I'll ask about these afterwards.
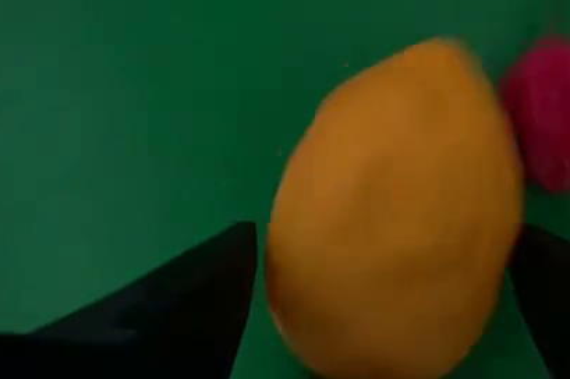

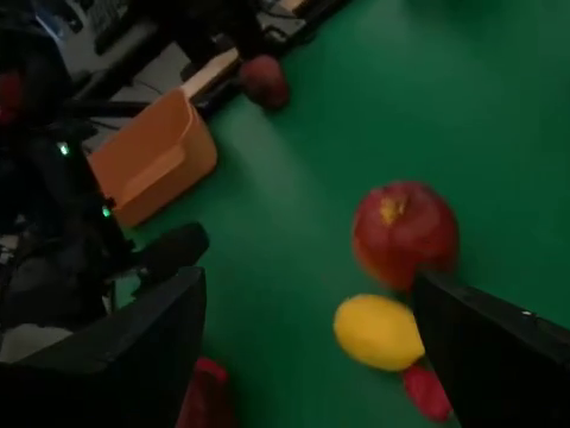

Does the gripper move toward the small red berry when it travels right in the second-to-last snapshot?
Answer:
yep
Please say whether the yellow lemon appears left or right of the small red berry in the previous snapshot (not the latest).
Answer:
left
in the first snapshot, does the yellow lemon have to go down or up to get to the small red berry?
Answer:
up
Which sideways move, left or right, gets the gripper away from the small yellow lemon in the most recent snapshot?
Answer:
left
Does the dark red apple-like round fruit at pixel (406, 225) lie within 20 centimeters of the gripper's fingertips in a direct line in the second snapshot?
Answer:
yep
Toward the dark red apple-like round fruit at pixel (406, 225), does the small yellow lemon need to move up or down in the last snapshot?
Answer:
up
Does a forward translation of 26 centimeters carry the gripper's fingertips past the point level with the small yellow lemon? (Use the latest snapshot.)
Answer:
yep
